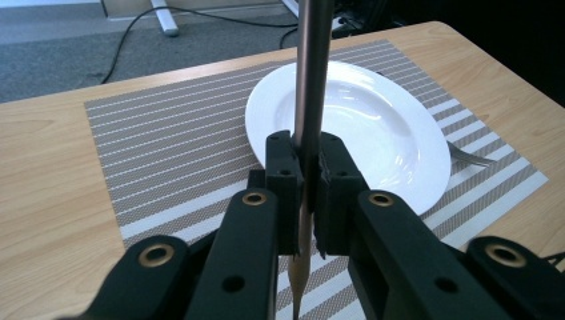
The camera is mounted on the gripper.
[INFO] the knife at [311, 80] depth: 83 millimeters.
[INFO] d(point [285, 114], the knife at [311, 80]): 228 millimeters.
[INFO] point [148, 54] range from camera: 1281 millimeters.
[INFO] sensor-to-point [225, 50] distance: 1389 millimeters.
